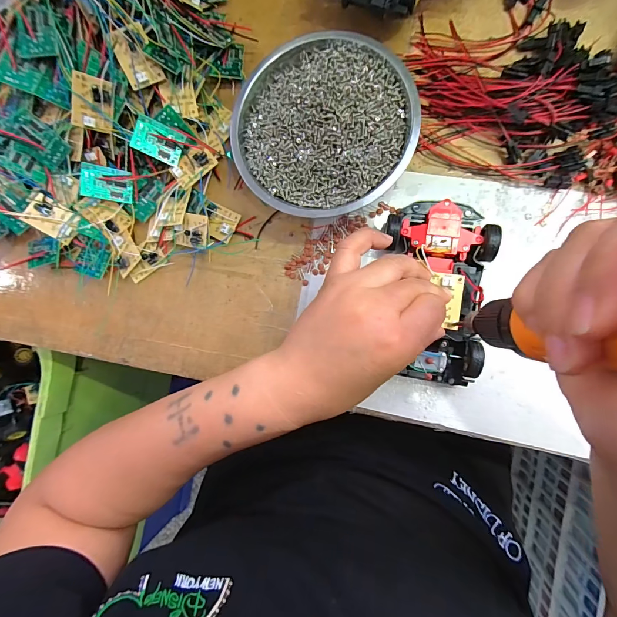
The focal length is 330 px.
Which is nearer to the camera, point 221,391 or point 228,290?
point 221,391

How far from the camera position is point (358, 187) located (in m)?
0.26

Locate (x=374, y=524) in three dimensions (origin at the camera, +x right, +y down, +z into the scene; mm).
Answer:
(50, 162, 251)

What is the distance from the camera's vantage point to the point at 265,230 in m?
0.31

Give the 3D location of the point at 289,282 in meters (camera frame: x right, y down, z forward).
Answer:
(-0.018, -0.024, 0.307)

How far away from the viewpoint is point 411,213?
28.0cm

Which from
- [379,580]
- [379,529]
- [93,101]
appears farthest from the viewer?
[93,101]

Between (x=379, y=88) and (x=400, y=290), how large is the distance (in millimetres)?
169

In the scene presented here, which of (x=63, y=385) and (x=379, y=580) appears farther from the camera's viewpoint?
(x=63, y=385)

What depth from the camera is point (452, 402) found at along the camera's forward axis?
0.28 m

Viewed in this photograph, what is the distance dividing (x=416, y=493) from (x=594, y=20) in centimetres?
42.6

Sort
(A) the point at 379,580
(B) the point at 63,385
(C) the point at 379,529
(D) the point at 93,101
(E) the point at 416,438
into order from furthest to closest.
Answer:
(B) the point at 63,385 → (E) the point at 416,438 → (D) the point at 93,101 → (C) the point at 379,529 → (A) the point at 379,580

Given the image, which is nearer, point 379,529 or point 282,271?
point 379,529

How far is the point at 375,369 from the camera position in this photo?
182mm

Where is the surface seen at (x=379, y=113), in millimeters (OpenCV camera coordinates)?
(54, -148, 254)

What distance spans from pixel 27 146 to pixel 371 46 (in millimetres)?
301

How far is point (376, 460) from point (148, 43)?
0.41m

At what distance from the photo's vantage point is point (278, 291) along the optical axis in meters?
0.31

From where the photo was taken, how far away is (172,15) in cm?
27.7

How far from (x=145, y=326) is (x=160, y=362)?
0.04 m

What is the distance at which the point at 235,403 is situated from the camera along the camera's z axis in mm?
210

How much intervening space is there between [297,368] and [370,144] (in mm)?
179

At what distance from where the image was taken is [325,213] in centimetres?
26.2
